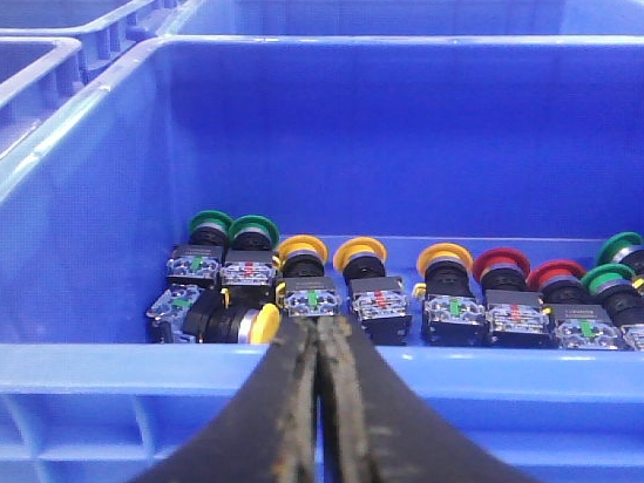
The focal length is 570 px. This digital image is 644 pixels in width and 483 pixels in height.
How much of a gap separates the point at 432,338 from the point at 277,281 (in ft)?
0.352

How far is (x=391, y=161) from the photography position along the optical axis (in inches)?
17.18

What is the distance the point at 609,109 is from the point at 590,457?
1.093 ft

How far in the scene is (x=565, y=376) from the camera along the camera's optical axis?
0.141m

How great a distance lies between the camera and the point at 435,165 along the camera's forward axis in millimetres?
439

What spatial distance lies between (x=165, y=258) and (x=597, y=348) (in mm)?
275

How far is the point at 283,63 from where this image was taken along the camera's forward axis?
397 mm

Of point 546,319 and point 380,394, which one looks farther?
point 546,319

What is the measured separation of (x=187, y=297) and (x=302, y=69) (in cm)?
17.5

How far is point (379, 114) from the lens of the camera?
0.416 metres

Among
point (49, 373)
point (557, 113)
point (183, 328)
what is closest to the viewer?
point (49, 373)

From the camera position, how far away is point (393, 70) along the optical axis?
0.400 meters

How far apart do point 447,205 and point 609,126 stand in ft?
0.423

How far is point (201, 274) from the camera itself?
379mm

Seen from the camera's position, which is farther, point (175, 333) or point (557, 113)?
point (557, 113)

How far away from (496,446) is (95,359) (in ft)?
0.347

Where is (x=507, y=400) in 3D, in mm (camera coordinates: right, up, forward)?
(44, -38, 139)

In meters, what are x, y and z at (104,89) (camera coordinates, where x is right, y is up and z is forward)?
(-0.114, 0.080, 0.300)

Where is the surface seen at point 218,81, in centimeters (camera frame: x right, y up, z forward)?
(-7.3, 11.3, 40.2)

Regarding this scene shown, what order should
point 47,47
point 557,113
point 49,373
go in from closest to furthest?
1. point 49,373
2. point 47,47
3. point 557,113

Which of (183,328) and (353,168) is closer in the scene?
(183,328)

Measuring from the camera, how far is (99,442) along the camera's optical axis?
0.156 m

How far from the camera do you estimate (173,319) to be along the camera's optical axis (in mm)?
343
